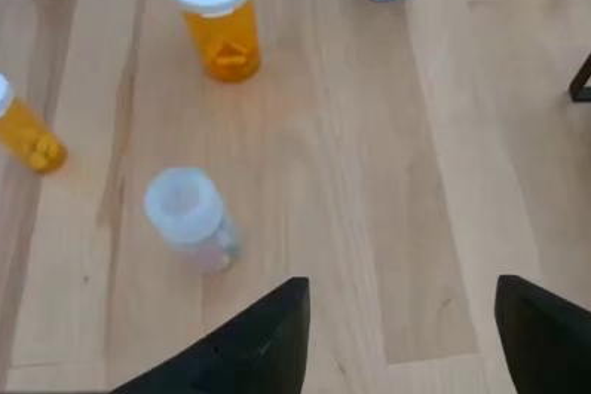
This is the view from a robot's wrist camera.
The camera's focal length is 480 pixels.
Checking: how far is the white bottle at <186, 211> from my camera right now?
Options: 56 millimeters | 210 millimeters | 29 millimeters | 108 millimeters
210 millimeters

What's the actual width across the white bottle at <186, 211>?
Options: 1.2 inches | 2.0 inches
1.2 inches

